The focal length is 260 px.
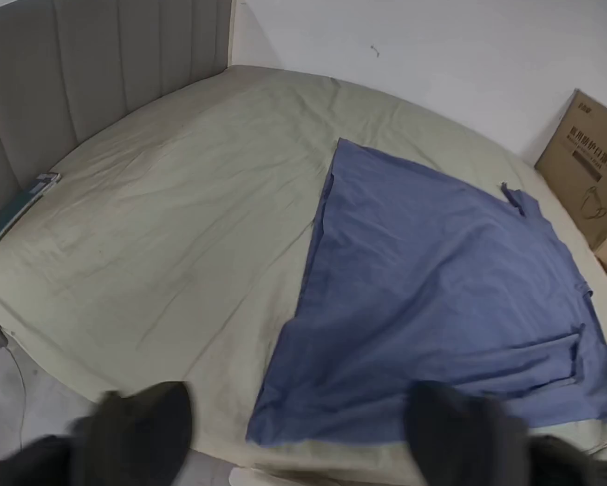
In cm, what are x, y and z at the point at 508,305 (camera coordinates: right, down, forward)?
(28.9, 7.9, 29.2)

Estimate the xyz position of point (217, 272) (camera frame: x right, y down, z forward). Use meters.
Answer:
(-0.085, 0.028, 0.250)

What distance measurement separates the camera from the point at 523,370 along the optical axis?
22.4 centimetres

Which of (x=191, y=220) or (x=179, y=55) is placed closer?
(x=191, y=220)

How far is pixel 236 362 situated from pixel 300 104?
63.2cm

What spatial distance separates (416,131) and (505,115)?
66.9 centimetres

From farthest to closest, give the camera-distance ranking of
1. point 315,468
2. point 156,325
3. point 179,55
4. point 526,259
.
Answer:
1. point 179,55
2. point 526,259
3. point 156,325
4. point 315,468

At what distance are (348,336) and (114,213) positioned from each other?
1.032 feet

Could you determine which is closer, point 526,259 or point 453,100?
point 526,259

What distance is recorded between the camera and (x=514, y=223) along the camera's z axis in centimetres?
45.4

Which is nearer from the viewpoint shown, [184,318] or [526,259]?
[184,318]

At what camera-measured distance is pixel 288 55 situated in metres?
0.93

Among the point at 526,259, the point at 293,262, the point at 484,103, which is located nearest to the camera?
the point at 293,262

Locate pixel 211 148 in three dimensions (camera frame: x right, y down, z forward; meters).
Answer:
(-0.152, -0.160, 0.410)

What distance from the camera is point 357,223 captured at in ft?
1.10

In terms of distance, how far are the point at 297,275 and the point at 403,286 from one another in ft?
0.39

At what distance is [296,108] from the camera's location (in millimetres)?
599

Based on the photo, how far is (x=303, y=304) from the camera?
0.24m

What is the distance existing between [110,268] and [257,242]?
0.535 ft

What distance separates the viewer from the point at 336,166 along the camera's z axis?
42.2 centimetres

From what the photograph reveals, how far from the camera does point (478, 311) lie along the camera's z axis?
27.4cm

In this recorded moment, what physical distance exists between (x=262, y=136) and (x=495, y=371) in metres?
0.51

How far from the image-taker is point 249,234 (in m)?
0.29
